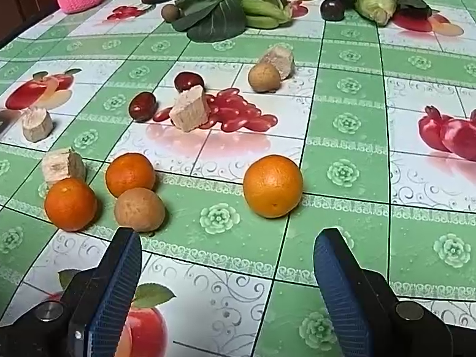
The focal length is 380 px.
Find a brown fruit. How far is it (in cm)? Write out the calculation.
Position in the image: (140, 210)
Edges: (115, 201), (164, 217)
Apparent size = sqrt((164 - 115)^2 + (217 - 201)^2) = 52 px
True size: about 2.9 cm
Depth = focal length * true size / apparent size = 380 * 2.9 / 52 = 21.2 cm
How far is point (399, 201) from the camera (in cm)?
20.5
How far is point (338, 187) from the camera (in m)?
0.22
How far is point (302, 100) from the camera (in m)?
0.29
